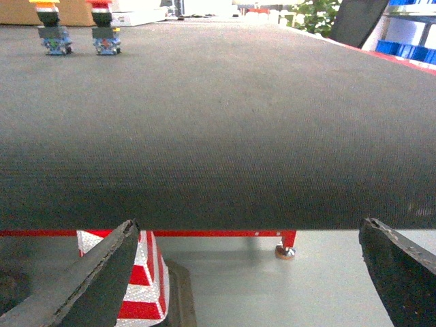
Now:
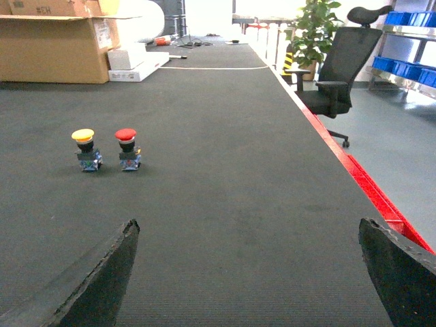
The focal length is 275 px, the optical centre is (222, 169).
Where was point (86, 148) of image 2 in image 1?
[49, 21]
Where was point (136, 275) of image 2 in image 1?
[95, 103]
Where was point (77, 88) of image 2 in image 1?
hidden
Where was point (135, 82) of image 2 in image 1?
[126, 26]
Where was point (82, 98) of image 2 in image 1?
hidden
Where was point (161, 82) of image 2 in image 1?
[155, 26]
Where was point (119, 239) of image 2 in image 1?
on the gripper
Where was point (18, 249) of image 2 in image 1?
out of view
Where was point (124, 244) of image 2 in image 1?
on the gripper
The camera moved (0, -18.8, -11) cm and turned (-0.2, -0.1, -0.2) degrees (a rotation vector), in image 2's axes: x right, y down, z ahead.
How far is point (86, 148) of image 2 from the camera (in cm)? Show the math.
Match in image 1: (49, 21)
Lens distortion: small
Corrected for the turn = (49, 21) rotated by (0.2, 0.1, 0.2) degrees = (50, 19)
Disparity in y = 19 - 148 = -129 px
Pixels from centre = 19 - 169 = -150 px
Depth = (focal length × move down - pixels from centre × move ahead) / disparity = (275 × (-18.8) - (-150) × (-11)) / (-129) = (-5170 - 1650) / (-129) = -6820 / (-129) = 52.9 cm
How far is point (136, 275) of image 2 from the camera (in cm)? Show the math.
Match in image 1: (95, 103)
Lens distortion: small
Corrected for the turn = (95, 103) rotated by (0.2, 0.1, 0.2) degrees = (96, 102)
Disparity in y = 102 - 275 = -173 px
Pixels from centre = 102 - 169 = -67 px
Depth = (focal length × move down - pixels from centre × move ahead) / disparity = (275 × (-18.8) - (-67) × (-11)) / (-173) = (-5170 - 737) / (-173) = -5907 / (-173) = 34.1 cm
